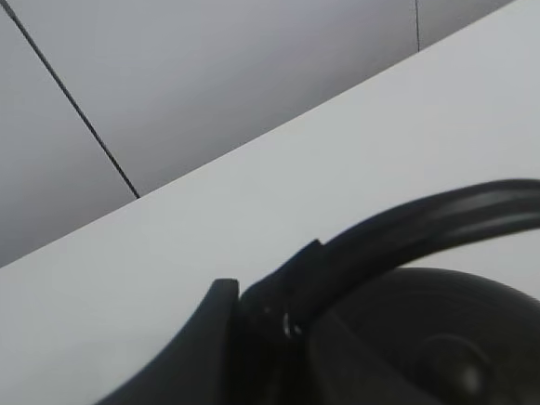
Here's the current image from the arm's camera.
Does the surface at (102, 204) lie beyond 1000 millimetres of the camera?
nope

The surface at (347, 350) is less than 100 millimetres from camera, true?
yep

Report the depth value at the surface at (451, 137). Measure in millimeters. A rough figure will do. Spell it out.
three hundred fifty-two millimetres

In this photo, does the surface at (46, 337) lie less than 640 millimetres from the point the shot was taken from?
yep

